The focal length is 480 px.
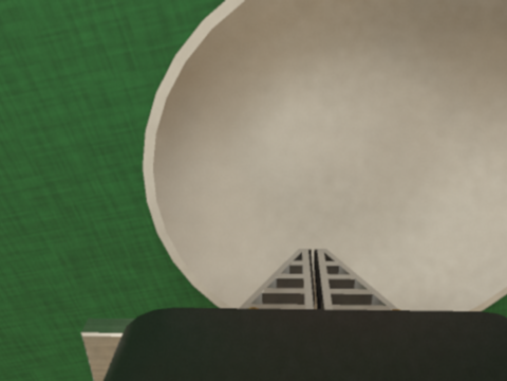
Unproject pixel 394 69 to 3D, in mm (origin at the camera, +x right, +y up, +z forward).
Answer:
(47, 41, 157)

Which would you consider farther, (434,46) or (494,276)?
(494,276)

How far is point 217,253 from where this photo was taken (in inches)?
6.94

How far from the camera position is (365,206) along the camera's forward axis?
184 millimetres

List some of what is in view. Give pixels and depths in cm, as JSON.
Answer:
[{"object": "bowl", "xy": [373, 145], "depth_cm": 17.1}]

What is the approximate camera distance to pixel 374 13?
14.2 centimetres

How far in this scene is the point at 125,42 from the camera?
16.1cm

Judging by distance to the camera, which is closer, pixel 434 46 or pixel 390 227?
pixel 434 46

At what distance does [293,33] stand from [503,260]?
0.110m

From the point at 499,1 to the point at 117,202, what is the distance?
0.488 feet

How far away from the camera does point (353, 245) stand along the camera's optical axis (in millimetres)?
192

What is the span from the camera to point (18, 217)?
0.197 m

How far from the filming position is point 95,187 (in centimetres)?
18.9

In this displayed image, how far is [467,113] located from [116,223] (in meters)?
0.141

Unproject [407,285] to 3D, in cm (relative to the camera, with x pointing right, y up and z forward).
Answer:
(6.1, -3.8, 18.6)

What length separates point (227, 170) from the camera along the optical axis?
0.173 m

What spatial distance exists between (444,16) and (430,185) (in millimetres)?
65
